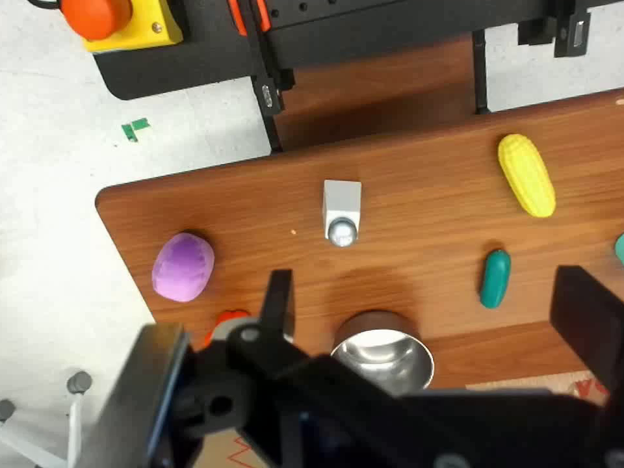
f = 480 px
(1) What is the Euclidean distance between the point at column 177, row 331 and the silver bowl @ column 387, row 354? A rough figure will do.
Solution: 50 cm
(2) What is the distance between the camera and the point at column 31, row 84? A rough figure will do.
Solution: 119 cm
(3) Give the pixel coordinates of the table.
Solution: column 427, row 179
